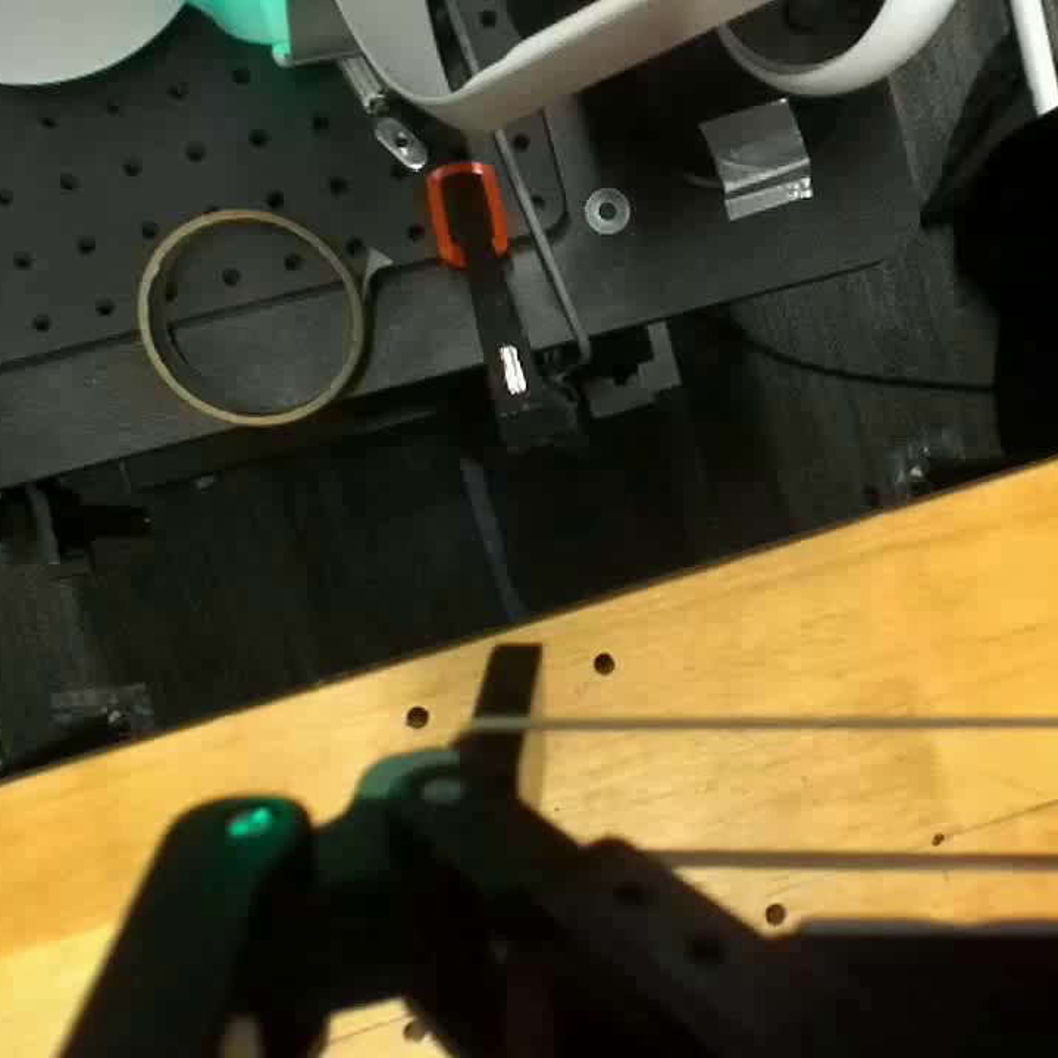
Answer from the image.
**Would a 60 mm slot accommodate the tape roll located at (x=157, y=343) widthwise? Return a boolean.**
false

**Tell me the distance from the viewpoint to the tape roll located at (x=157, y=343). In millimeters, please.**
It's roughly 406 mm from the lens.

